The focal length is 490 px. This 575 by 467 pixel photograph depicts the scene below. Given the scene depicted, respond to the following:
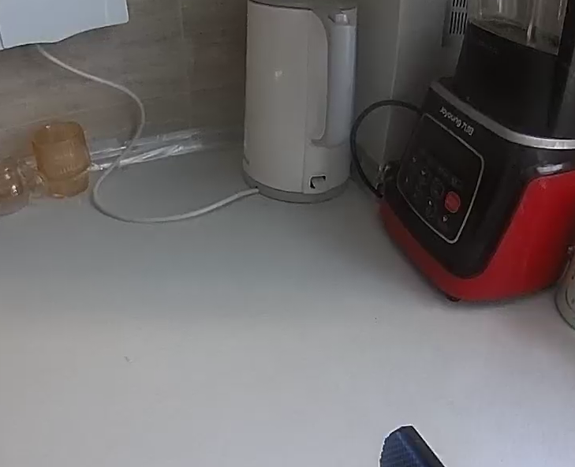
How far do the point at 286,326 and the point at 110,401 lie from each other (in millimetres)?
179

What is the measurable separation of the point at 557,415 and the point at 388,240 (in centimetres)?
28.3

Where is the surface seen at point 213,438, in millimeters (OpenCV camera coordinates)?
(-55, 161, 357)

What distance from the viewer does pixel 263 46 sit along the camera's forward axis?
543mm

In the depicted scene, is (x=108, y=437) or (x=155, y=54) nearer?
(x=108, y=437)

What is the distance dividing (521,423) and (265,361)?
251mm

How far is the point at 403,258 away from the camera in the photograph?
0.559 metres

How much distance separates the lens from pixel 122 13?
0.533 m

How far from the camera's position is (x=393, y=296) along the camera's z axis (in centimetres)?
50.8

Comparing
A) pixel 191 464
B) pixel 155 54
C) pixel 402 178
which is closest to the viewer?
pixel 191 464

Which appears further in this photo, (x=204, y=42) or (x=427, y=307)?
(x=204, y=42)

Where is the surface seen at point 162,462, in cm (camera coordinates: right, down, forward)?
(-9.2, 17.5, 33.4)

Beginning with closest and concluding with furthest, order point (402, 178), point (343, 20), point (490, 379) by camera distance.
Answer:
point (490, 379)
point (343, 20)
point (402, 178)

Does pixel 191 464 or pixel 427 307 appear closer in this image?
pixel 191 464

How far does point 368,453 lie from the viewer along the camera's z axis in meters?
0.358

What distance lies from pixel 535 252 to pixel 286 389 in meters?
0.306

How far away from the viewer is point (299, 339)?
44.9 centimetres

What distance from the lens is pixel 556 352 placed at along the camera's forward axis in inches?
18.10

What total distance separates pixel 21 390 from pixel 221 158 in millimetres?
453

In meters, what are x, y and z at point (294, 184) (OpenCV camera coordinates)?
(0.010, -0.061, 0.616)

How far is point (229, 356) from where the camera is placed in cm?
42.7

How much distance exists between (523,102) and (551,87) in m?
0.035

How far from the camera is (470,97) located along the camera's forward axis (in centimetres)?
46.0
